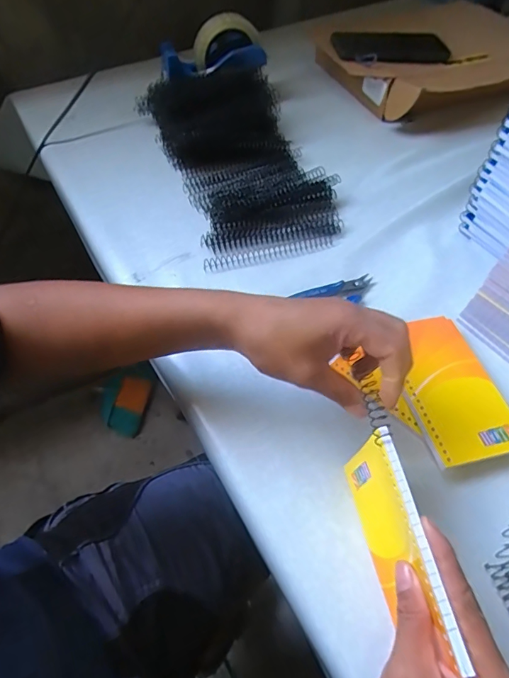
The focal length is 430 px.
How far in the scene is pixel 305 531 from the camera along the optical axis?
0.336 meters

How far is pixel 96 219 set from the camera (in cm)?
50.9

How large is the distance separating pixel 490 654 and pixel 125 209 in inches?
20.14

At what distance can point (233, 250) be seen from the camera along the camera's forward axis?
490mm

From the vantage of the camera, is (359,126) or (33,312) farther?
(359,126)

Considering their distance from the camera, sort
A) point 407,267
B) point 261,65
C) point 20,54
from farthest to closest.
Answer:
point 20,54 → point 261,65 → point 407,267

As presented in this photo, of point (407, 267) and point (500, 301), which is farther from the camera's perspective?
point (407, 267)

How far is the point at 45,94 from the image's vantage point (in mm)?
650

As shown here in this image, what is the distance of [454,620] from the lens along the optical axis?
0.243 metres

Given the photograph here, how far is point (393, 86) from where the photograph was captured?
2.001 ft

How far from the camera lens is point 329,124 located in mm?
642

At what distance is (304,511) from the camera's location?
344mm

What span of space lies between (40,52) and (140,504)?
28.43 inches

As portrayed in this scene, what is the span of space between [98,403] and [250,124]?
902 mm

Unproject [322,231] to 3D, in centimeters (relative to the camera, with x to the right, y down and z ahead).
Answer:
(8.0, -12.8, 51.1)

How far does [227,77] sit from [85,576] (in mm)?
628

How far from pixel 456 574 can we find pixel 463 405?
0.541 feet

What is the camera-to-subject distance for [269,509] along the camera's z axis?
34.6cm

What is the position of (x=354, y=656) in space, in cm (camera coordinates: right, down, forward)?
(6.3, 20.3, 29.6)

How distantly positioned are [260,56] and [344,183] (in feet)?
0.791

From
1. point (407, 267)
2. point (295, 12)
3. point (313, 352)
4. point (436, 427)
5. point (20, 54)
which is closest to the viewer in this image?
point (313, 352)

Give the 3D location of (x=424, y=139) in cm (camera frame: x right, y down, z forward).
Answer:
(24.8, -29.4, 63.2)

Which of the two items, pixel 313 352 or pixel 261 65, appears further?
pixel 261 65
